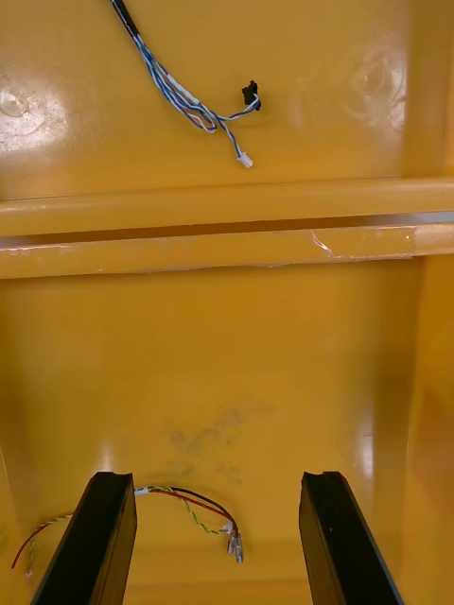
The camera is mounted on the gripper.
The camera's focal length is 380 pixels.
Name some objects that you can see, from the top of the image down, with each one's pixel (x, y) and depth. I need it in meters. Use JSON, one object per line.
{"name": "blue white cable harness", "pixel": [203, 118], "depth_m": 0.215}
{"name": "yellow plastic bin", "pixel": [173, 310], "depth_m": 0.246}

